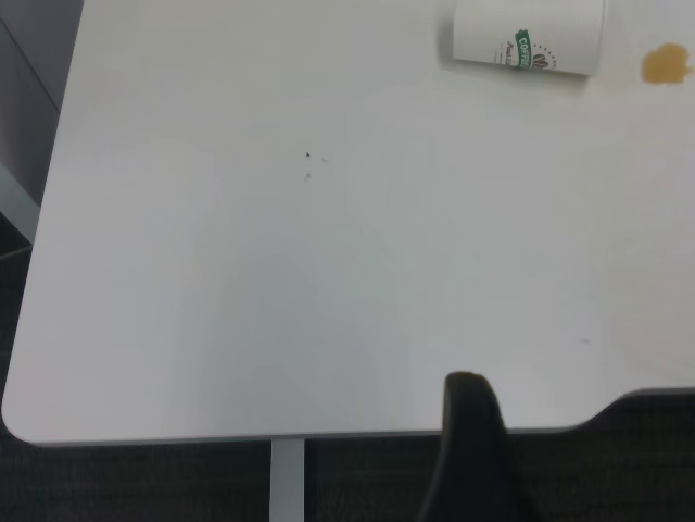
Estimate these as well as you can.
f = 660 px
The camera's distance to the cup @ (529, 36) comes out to 22 inches.
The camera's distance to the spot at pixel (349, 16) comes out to 25 inches.
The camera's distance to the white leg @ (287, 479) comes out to 54 inches.
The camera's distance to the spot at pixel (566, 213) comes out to 21 inches.
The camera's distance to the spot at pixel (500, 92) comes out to 23 inches.
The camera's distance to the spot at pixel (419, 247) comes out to 21 inches.
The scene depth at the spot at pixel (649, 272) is 20 inches.
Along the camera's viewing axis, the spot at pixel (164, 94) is 23 inches out.
